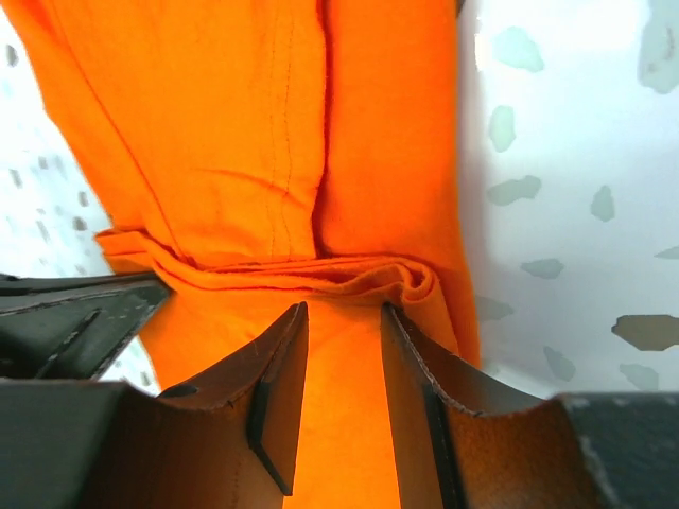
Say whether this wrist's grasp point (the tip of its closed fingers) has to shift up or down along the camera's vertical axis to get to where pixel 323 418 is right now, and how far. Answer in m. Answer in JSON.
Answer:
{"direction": "down", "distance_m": 0.055}

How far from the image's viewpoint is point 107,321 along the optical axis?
0.733 ft

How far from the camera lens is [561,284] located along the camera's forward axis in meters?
0.114

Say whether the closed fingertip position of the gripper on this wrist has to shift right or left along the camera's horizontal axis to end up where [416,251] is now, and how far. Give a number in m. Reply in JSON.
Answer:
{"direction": "right", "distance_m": 0.023}

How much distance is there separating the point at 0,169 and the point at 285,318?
1.161 ft

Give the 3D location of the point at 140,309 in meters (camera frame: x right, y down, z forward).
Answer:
(-0.114, 0.026, 0.228)

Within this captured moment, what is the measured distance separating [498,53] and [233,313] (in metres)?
0.148

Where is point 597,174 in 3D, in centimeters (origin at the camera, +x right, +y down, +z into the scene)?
(6.0, -2.1, 9.9)

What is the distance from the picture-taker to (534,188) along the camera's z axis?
10.8 cm

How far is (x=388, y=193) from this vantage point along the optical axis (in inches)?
4.95

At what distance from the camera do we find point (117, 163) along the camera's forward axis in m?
0.195

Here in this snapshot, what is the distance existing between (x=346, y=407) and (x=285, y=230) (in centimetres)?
8.3

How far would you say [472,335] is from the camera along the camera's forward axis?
0.442ft

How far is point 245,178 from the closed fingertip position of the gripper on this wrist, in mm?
60

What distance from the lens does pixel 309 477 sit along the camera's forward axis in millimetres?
213

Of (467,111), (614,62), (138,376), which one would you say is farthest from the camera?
(138,376)

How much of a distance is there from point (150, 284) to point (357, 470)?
14.3cm

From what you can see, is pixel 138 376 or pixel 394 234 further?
pixel 138 376

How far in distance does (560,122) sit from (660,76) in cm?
2.0

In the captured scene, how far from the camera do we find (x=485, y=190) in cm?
11.6

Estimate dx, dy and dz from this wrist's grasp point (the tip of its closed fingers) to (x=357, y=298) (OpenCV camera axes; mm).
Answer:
(5, -5, -1)

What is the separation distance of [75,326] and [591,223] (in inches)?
9.40

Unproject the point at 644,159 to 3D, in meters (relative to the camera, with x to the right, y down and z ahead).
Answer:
(0.066, -0.023, 0.092)

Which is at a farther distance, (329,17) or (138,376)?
(138,376)

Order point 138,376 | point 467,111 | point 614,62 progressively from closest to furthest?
1. point 614,62
2. point 467,111
3. point 138,376

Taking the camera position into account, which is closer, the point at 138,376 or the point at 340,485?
the point at 340,485

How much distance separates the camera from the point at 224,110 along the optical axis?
0.148 m
